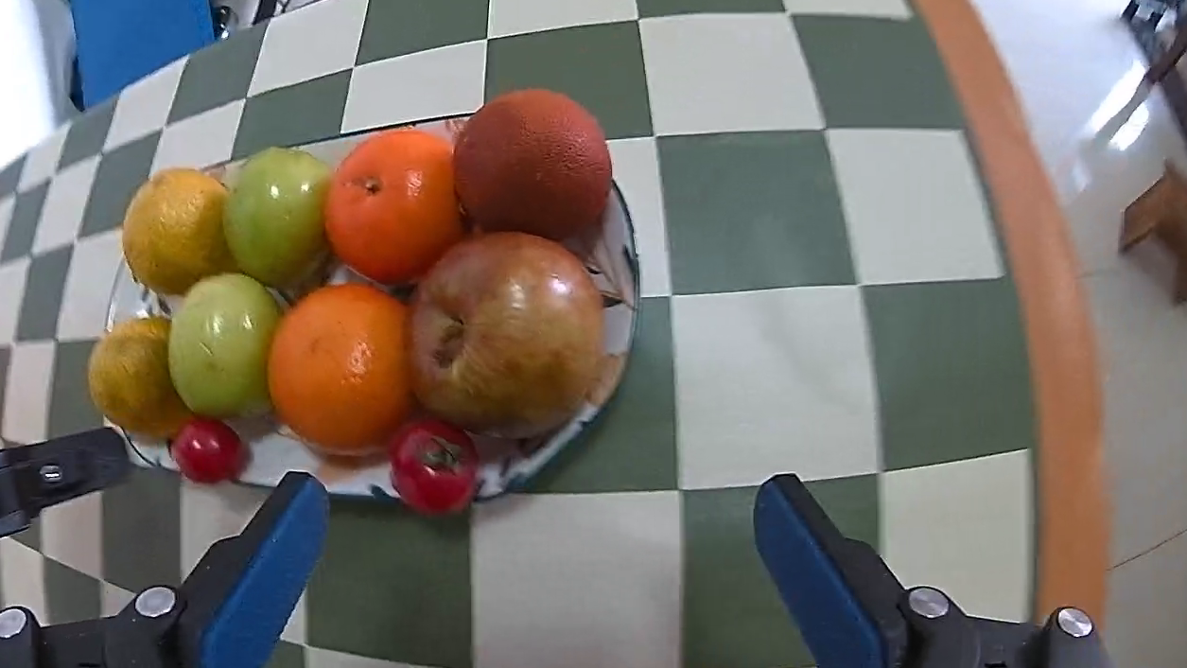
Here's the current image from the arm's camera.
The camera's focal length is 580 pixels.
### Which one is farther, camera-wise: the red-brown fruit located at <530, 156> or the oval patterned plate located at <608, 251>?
The oval patterned plate.

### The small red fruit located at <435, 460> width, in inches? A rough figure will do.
About 1 in.

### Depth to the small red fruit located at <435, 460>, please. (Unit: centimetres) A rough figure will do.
About 18 cm.

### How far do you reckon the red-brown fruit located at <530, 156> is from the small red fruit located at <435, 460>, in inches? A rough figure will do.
About 4 in.

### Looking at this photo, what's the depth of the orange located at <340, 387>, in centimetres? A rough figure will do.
About 19 cm.

